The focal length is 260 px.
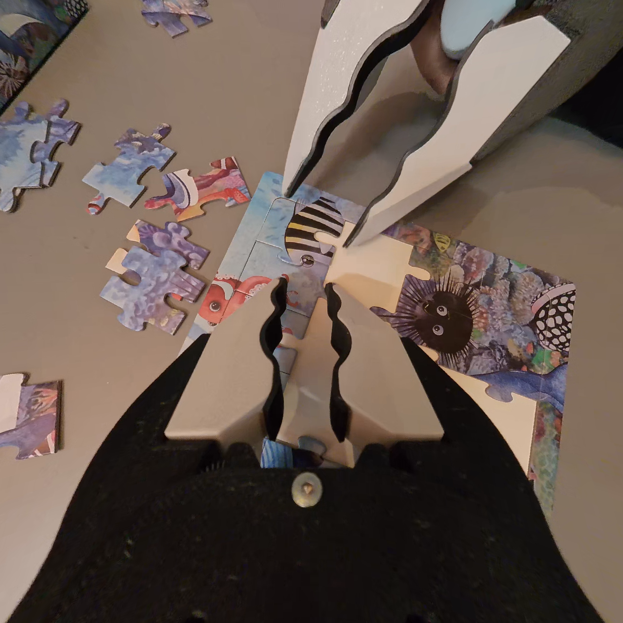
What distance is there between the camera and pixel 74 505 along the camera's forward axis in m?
0.052

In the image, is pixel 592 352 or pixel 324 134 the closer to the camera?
pixel 324 134

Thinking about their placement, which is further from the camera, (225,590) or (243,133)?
(243,133)

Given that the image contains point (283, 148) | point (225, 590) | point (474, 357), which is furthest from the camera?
point (283, 148)

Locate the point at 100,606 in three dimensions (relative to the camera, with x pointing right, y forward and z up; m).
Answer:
(-0.030, 0.037, -0.042)

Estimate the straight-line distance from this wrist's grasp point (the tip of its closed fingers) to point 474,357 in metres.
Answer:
0.105

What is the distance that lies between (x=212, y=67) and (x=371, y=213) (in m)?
0.172

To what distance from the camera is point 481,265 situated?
0.169 m

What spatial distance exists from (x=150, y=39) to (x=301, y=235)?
0.184 meters

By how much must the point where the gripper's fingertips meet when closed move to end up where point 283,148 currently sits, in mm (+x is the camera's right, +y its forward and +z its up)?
(-19, 24, 95)

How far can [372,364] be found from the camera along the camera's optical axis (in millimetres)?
84

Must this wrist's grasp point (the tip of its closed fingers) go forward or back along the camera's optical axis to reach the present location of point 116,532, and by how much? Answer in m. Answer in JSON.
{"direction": "back", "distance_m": 0.106}

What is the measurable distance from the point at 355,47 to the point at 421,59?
0.173ft

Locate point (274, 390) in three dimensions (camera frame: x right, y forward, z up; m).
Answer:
(-0.010, 0.074, -0.022)

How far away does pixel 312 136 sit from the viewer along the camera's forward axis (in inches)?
4.61

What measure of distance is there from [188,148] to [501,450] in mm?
217

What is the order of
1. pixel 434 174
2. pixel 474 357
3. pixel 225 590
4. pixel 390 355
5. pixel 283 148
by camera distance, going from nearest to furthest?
pixel 225 590 < pixel 390 355 < pixel 434 174 < pixel 474 357 < pixel 283 148

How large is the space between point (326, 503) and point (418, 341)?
12.2 cm

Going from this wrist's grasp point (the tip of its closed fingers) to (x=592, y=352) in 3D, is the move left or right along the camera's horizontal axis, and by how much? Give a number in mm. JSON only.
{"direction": "right", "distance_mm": 174}

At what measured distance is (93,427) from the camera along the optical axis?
13.1 cm

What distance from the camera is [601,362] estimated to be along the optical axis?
16.1 centimetres

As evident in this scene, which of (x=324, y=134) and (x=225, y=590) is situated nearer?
(x=225, y=590)

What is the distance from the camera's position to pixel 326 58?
10.4 cm

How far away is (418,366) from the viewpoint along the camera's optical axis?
3.26 inches

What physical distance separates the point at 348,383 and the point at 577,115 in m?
0.281

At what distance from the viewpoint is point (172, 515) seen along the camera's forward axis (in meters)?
0.047

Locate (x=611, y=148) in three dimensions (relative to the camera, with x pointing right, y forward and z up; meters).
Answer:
(0.230, 0.200, 0.124)
